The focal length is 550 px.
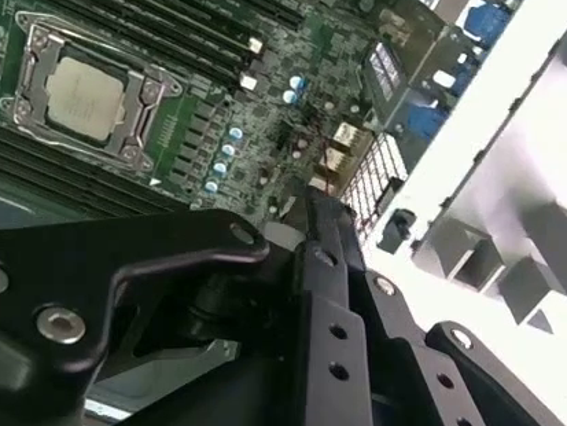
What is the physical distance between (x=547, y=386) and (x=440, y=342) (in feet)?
1.41

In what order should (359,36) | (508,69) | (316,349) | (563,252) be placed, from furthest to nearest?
1. (563,252)
2. (359,36)
3. (508,69)
4. (316,349)

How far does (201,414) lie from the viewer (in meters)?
0.07

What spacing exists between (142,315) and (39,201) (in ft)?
1.03

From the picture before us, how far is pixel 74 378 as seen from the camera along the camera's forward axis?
0.07 metres

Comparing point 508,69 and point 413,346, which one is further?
point 508,69

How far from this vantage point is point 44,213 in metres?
0.38

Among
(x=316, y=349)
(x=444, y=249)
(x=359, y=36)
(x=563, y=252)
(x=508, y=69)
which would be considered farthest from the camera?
(x=444, y=249)

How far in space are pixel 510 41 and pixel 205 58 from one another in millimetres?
198

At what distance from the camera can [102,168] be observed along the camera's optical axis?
1.202 ft

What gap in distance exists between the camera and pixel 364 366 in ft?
0.29

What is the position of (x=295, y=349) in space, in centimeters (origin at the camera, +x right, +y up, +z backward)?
(0.2, -2.2, -8.7)

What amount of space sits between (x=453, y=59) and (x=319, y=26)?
0.402 ft

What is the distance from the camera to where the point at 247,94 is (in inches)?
13.36

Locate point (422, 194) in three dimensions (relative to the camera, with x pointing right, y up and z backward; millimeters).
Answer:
(51, 7, -200)

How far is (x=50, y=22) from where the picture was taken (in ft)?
1.05

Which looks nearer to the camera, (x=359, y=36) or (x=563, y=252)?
(x=359, y=36)

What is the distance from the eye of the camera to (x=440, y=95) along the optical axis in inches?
8.65

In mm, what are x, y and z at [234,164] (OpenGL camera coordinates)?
(-33, 32, -362)

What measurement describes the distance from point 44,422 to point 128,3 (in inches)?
11.46

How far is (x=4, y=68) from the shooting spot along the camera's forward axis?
1.103 feet

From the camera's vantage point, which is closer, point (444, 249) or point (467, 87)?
point (467, 87)

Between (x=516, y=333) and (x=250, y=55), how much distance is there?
312 millimetres
